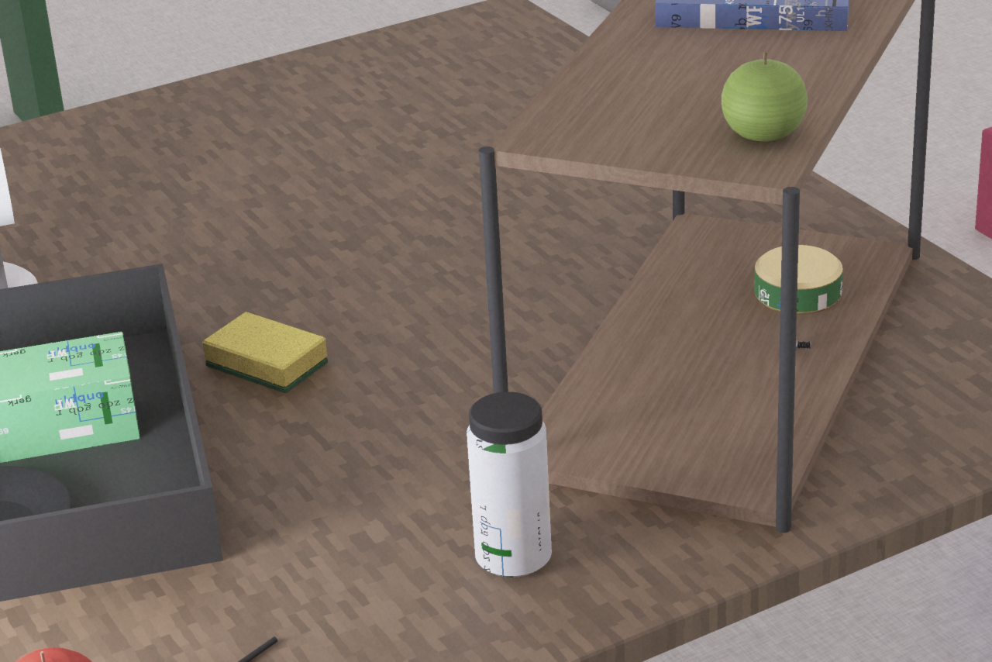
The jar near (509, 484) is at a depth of 166 centimeters.
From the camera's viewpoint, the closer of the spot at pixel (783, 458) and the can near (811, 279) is the spot at pixel (783, 458).
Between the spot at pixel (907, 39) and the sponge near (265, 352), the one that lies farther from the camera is the spot at pixel (907, 39).
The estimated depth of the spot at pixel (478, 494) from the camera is 168 centimeters.
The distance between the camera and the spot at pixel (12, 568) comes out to 171 centimeters.
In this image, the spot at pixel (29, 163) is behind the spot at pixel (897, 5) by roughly 54 centimeters.
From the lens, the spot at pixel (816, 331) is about 200 centimeters away.
